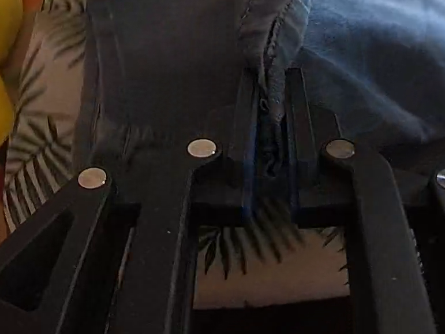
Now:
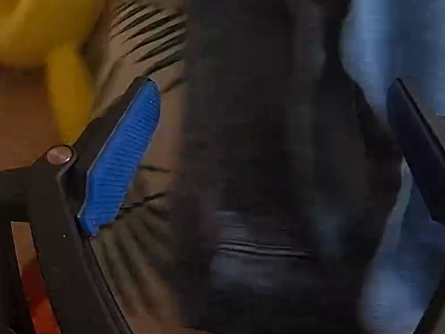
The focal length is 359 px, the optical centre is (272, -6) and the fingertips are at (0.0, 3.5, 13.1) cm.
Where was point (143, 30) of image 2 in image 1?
[52, 49]
